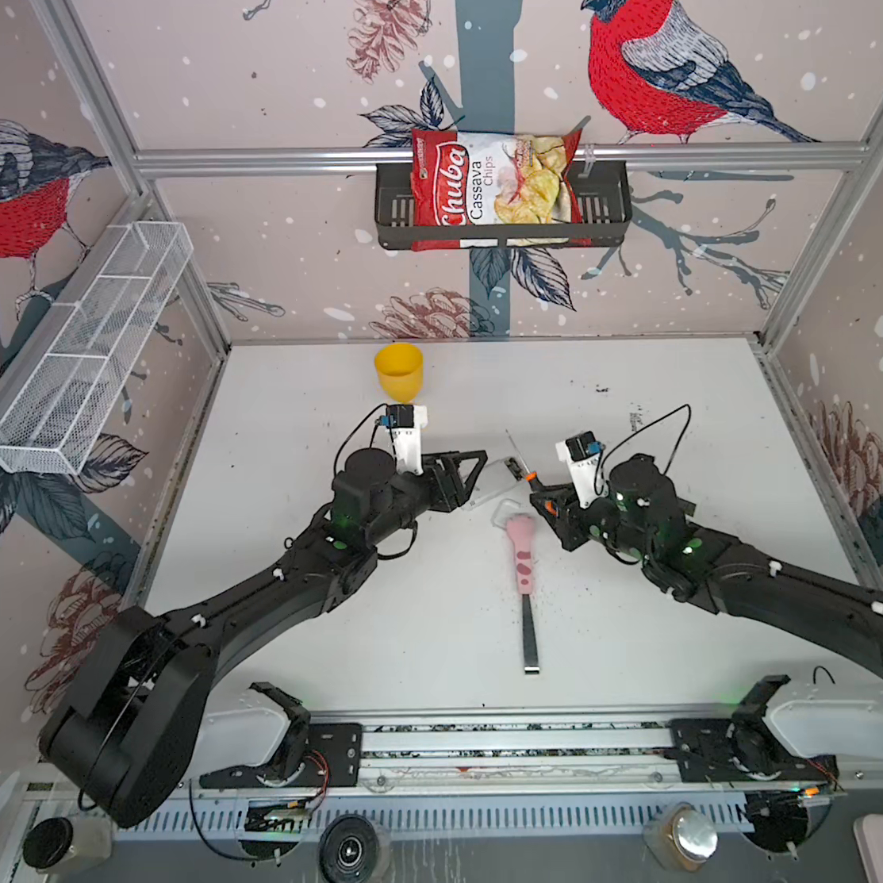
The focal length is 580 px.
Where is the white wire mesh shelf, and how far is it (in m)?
(133, 265), 0.919 m
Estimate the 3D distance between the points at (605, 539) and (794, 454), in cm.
54.7
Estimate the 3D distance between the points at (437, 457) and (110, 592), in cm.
59.3
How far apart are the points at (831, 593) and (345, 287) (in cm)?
96.2
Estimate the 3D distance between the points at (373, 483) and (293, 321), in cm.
70.9
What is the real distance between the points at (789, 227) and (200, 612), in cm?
112.9
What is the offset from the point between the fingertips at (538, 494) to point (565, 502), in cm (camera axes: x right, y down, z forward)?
2.5, -0.5, -8.3
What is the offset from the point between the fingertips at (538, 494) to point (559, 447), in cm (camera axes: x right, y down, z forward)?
1.8, -7.7, -8.0
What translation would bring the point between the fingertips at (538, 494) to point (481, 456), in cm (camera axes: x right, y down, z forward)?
-8.5, -6.2, -6.0
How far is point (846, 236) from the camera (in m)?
1.037
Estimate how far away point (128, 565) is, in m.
0.957
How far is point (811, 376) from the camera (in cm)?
113.8
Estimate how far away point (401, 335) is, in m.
1.273
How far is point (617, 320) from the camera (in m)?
1.254
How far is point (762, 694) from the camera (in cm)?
67.0
